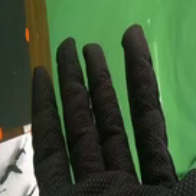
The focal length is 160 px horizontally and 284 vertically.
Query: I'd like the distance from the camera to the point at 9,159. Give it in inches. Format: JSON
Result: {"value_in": 11.7}
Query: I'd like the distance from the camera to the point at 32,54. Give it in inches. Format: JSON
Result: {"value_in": 16.5}
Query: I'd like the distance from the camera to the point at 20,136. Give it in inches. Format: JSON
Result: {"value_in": 13.2}
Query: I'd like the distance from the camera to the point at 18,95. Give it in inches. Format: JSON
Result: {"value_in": 13.4}
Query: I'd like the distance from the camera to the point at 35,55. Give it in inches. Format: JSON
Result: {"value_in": 17.0}
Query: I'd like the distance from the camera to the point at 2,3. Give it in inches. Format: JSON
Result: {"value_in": 12.6}
